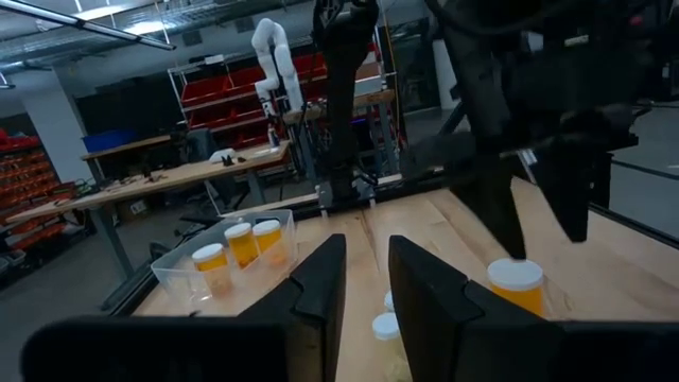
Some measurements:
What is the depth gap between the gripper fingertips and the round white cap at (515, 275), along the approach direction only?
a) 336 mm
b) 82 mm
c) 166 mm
c) 166 mm
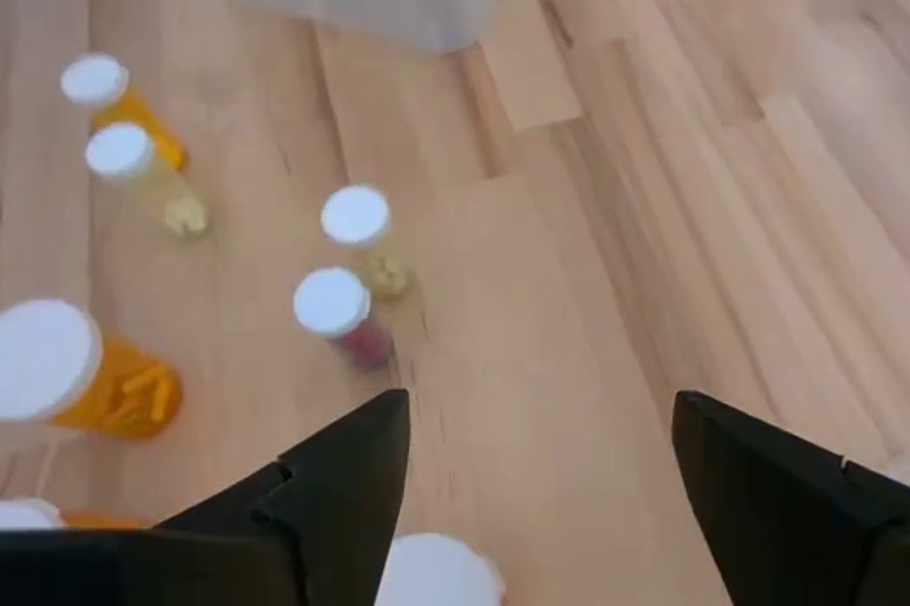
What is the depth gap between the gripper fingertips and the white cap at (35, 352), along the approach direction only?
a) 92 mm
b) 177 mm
a) 92 mm
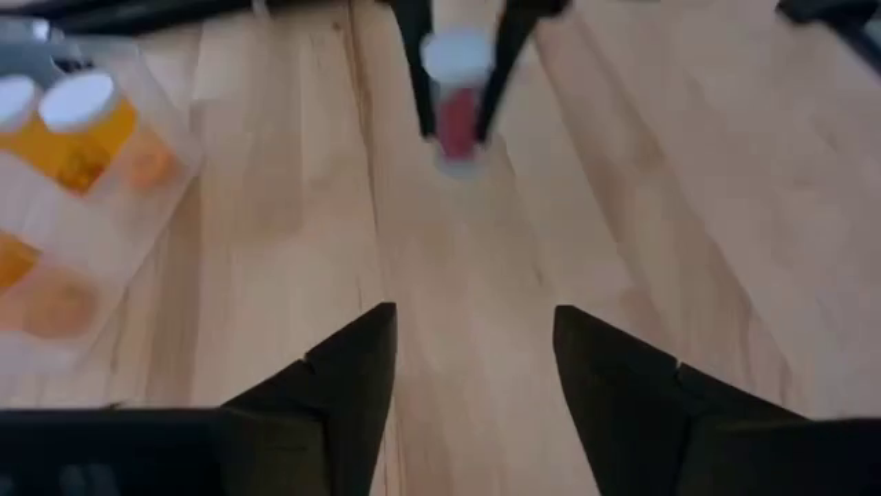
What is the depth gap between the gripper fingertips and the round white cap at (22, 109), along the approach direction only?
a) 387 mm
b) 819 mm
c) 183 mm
c) 183 mm
